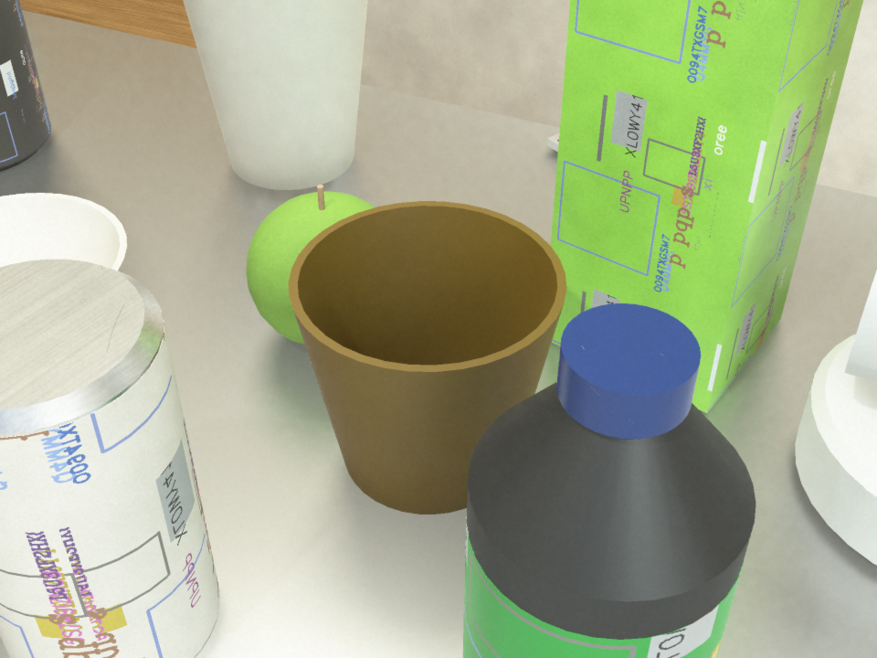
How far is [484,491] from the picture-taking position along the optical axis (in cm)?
26.0

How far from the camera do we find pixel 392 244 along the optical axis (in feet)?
1.30

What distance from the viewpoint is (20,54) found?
21.22 inches

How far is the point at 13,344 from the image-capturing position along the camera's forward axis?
27.2 centimetres

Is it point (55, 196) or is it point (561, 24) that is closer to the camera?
point (55, 196)

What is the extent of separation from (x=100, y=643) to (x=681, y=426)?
0.572 ft

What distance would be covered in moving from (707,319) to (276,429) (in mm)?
165

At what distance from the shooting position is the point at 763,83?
1.111 ft

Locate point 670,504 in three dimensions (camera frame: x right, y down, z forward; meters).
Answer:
(0.050, 0.038, 0.242)

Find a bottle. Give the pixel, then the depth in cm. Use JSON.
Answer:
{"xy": [607, 504], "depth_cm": 24.0}

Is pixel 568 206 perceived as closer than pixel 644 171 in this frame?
No

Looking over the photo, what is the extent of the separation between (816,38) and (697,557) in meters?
0.19

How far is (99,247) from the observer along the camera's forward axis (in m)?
0.49

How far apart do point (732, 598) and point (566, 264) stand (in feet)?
0.61

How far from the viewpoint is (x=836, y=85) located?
393mm

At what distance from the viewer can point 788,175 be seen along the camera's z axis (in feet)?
1.27

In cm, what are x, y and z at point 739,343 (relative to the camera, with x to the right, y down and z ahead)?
(11.5, 0.5, 42.4)

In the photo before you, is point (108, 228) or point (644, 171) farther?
point (108, 228)
